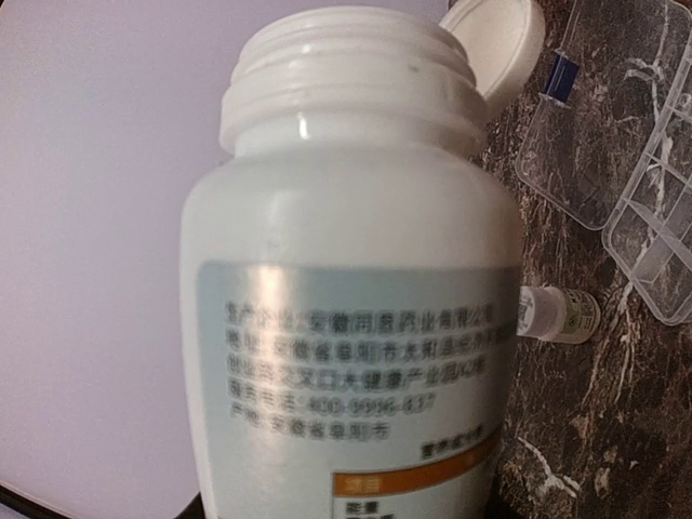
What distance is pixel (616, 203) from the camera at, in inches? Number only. 6.4
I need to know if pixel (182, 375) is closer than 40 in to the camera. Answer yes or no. Yes.
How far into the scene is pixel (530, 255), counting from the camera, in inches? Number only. 9.7
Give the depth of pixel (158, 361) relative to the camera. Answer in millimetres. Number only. 507
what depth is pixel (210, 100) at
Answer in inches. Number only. 19.8
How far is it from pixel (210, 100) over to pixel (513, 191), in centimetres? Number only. 44.6
